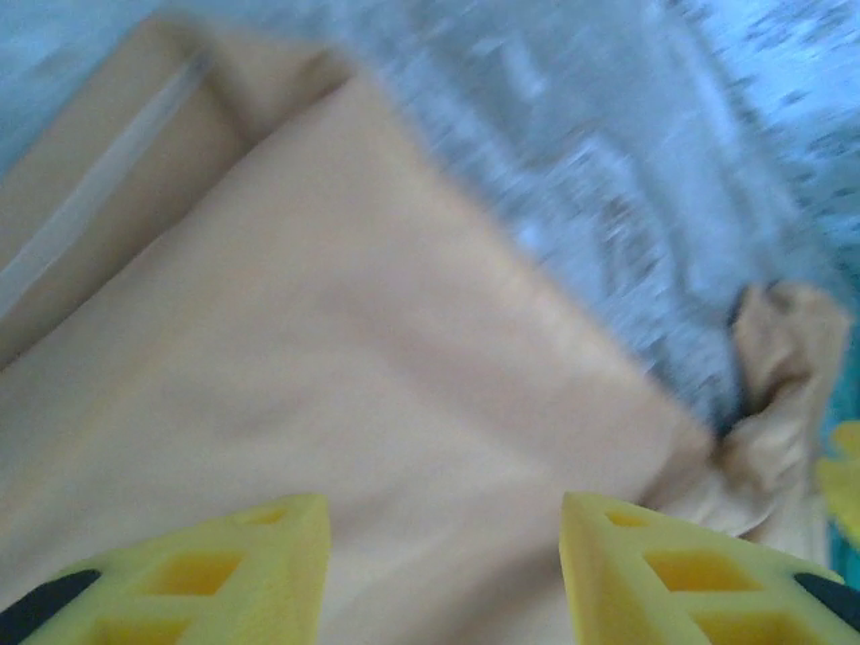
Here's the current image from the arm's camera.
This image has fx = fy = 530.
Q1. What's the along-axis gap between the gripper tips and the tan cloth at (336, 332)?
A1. 0.074 meters

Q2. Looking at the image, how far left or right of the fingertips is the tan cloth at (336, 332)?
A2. 0.032 meters to the left

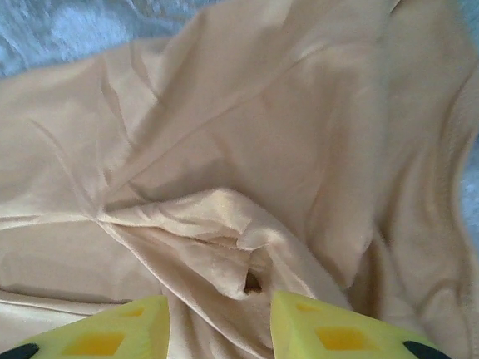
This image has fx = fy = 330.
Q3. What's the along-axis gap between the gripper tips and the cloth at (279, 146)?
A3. 0.098 meters

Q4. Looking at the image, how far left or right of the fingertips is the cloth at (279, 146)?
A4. 0.033 meters to the right

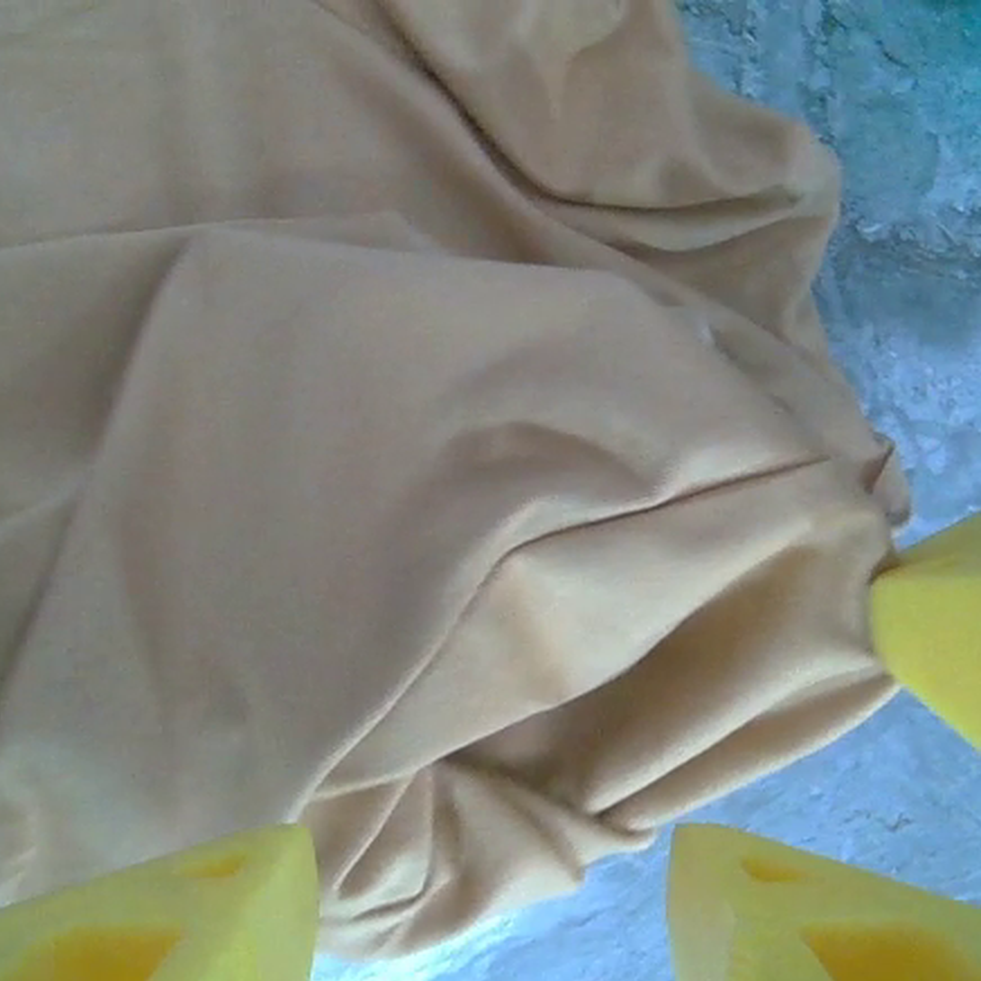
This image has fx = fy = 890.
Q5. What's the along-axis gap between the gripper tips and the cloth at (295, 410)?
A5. 0.075 meters

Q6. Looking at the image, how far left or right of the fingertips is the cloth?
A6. 0.033 meters to the left

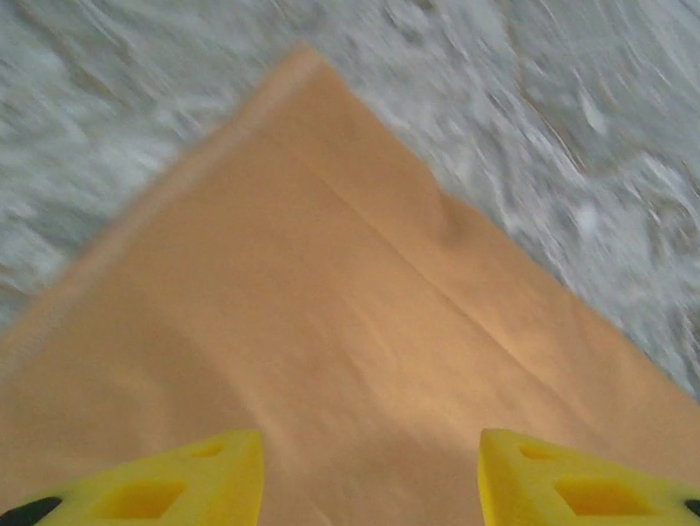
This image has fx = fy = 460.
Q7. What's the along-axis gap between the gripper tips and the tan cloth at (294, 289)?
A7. 0.140 meters

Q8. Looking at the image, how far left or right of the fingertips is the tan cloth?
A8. 0.038 meters to the left

